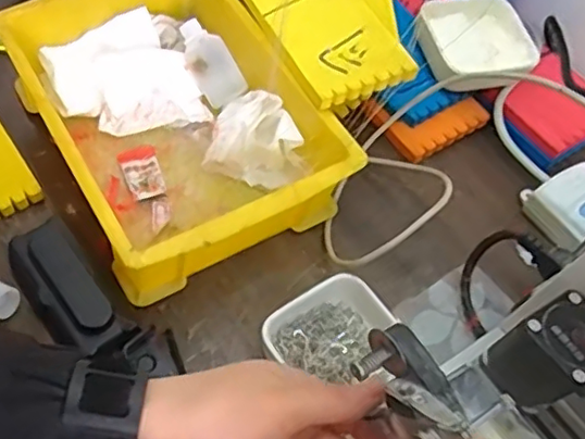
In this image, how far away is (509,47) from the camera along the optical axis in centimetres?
56.3

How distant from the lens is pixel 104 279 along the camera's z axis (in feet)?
1.380

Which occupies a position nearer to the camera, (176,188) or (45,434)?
(45,434)

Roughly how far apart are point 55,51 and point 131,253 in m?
0.215

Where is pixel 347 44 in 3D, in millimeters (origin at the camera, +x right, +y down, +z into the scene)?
(38, -127, 476)

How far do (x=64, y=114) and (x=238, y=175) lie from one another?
0.145 metres

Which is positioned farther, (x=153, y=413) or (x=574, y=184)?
(x=574, y=184)

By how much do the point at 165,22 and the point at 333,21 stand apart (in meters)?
0.143

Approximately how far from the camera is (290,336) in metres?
0.423

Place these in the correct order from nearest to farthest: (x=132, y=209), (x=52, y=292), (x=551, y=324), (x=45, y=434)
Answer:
(x=45, y=434) < (x=551, y=324) < (x=52, y=292) < (x=132, y=209)

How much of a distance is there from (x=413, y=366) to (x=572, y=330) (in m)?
0.105

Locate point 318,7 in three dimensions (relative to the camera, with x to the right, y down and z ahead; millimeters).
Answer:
(18, -161, 496)

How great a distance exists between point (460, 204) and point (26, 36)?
1.195 ft

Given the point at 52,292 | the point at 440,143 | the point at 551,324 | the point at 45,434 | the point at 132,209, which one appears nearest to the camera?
the point at 45,434

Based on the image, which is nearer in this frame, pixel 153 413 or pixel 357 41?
pixel 153 413

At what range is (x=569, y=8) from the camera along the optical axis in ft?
1.848

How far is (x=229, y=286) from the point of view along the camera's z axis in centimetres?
45.5

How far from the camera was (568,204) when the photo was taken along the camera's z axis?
500 mm

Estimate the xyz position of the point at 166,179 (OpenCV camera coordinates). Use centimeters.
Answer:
(-9.5, -3.0, 47.8)

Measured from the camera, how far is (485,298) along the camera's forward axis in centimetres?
48.0

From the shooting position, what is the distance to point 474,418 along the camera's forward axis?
0.989 ft

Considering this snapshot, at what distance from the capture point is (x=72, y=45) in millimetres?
499

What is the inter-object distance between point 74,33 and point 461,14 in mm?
325
